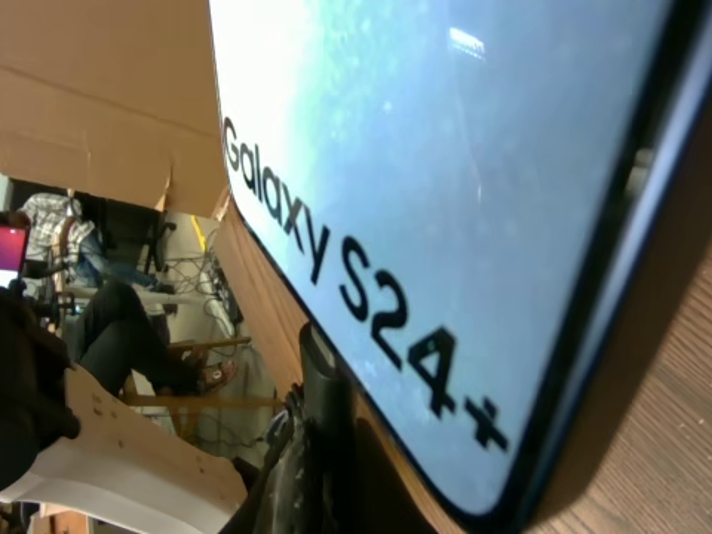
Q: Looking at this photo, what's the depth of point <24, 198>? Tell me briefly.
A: Approximately 3.22 metres.
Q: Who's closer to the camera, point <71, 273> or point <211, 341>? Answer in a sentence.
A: The nearer one is point <211, 341>.
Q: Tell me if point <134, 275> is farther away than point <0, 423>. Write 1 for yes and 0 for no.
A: 1
